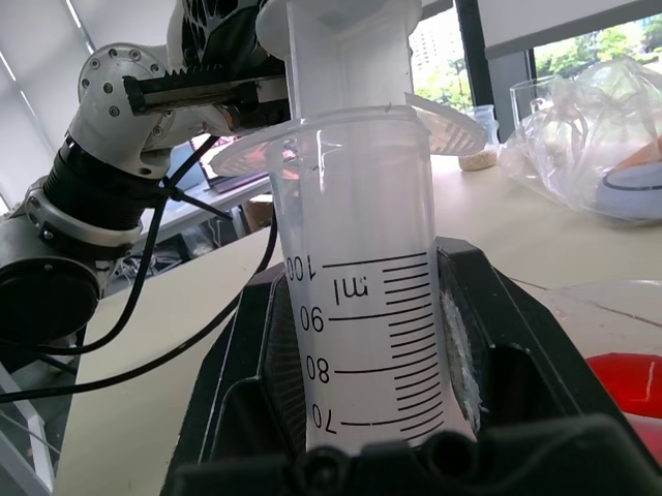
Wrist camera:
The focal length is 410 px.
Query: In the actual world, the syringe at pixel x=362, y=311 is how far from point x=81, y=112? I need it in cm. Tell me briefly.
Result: 20.7 cm
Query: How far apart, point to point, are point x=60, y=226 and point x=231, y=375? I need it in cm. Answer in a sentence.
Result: They're about 21.6 cm apart.
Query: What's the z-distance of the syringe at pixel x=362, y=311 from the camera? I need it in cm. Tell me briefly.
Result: Close to 7.7 cm.
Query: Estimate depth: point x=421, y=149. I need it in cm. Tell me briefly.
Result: Estimated at 8.3 cm.
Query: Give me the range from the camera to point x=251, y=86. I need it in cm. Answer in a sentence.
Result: The depth is 12.9 cm.
